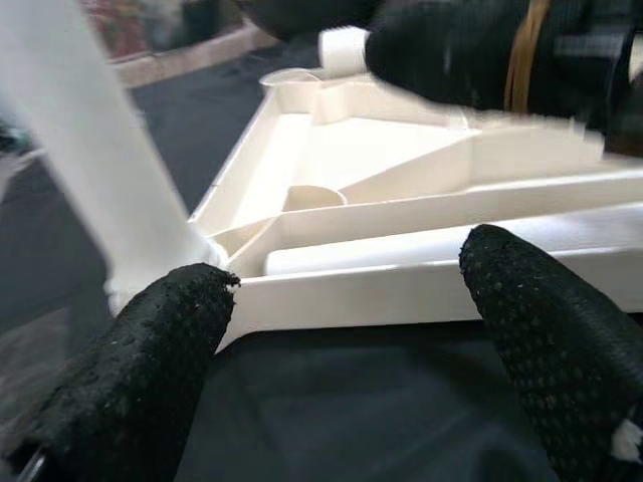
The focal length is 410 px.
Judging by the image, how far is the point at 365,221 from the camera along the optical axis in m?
0.195

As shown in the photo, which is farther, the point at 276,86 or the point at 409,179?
the point at 276,86

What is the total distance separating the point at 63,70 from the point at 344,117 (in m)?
0.285

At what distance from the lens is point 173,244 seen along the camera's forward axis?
0.537ft

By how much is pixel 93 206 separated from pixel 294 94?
11.94 inches

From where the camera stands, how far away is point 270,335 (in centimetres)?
18.2

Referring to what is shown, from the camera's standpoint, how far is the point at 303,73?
42.8cm

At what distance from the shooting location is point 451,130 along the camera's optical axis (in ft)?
1.045

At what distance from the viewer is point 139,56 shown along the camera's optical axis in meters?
0.966

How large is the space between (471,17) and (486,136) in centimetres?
16.6

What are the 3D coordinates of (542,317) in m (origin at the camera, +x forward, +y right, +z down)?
(0.069, 0.036, 0.013)

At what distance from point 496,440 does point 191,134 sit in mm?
399

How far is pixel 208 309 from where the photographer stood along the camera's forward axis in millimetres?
86

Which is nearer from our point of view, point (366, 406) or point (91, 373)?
point (91, 373)

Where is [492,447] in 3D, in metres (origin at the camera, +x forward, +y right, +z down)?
(0.130, 0.053, 0.066)

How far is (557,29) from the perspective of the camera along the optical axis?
0.084m

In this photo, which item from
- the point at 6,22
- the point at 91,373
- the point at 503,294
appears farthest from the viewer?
the point at 6,22

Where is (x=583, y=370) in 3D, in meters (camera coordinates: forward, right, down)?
(0.060, 0.038, 0.019)

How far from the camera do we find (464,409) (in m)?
0.142

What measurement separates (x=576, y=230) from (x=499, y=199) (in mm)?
37

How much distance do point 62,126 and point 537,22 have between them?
0.134 metres

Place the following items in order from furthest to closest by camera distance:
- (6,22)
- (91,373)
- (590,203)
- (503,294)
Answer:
(590,203) > (6,22) > (503,294) > (91,373)
